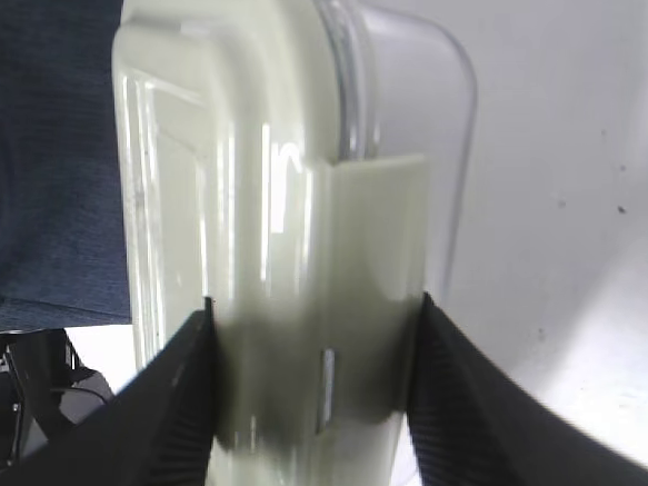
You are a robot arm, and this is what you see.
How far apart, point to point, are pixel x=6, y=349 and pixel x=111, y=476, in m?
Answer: They're about 0.619 meters apart.
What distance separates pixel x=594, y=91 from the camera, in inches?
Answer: Approximately 5.1 inches.
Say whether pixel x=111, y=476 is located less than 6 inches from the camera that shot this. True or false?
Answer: True.
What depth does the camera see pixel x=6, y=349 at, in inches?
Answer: Pixel x=6, y=349 sits about 23.2 inches away.
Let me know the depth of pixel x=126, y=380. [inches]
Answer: Its depth is about 15.9 inches.
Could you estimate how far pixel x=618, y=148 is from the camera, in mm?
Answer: Around 127 millimeters.
